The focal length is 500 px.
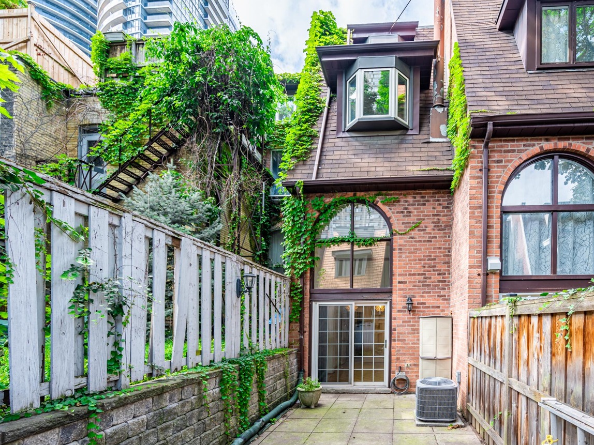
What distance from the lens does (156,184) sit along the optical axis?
31.9ft

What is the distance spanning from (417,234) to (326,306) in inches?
98.5

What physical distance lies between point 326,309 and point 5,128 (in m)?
8.42

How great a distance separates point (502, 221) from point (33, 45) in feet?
37.3

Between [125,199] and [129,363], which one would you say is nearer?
[129,363]

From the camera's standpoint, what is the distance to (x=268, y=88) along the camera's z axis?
40.3ft

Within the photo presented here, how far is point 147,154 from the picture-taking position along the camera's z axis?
12.1 metres

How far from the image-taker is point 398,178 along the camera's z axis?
34.1ft

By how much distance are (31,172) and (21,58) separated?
35.4 ft

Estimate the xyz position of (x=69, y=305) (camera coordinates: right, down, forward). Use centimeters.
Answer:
(-150, 55, 330)

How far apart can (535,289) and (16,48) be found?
1260 cm

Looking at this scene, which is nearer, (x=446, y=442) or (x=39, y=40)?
(x=446, y=442)

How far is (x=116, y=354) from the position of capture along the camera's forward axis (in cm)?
381

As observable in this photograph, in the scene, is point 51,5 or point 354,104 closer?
point 354,104

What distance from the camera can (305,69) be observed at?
1286 cm

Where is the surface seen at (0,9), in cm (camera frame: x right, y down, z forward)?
(-749, -540, 1270)

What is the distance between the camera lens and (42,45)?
12.6m

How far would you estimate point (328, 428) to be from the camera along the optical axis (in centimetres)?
735

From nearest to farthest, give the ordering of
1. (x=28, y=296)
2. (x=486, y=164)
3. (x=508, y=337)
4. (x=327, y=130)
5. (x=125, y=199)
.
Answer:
(x=28, y=296) → (x=508, y=337) → (x=486, y=164) → (x=125, y=199) → (x=327, y=130)

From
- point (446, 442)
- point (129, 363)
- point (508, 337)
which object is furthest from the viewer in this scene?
point (446, 442)

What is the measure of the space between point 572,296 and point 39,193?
3.47 metres

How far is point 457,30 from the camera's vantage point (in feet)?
33.4

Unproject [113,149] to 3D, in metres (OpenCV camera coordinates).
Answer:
(-4.43, -1.77, 12.11)
